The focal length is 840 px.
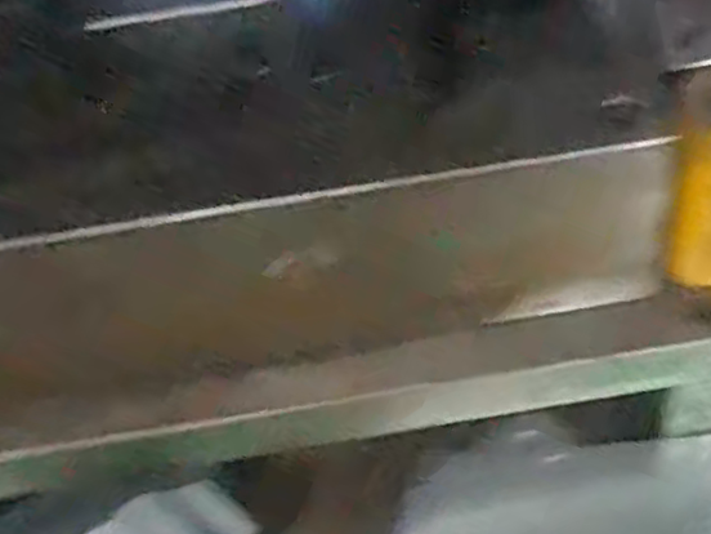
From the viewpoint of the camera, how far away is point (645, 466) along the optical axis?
53.1cm

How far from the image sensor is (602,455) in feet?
1.761

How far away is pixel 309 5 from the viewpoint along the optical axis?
39.9cm

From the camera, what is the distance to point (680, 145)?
15.37 inches

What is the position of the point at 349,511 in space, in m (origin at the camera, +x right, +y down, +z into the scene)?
(-0.004, 0.164, 0.559)

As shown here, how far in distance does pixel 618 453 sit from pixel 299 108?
0.989ft

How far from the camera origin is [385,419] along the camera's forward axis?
1.586ft

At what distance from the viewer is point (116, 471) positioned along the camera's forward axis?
507 millimetres

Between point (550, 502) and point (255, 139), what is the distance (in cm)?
29.1

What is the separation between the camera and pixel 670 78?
405 millimetres

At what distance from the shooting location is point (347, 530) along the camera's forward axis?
0.558 m

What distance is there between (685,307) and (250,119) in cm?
25.1

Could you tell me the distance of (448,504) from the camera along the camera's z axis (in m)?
0.548

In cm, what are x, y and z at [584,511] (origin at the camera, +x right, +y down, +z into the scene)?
(15.1, 16.2, 52.7)

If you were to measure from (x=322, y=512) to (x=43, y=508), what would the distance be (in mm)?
165

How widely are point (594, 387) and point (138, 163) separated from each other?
0.860 feet

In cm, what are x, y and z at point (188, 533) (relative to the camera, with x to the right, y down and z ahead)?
(-10.1, 16.6, 53.4)
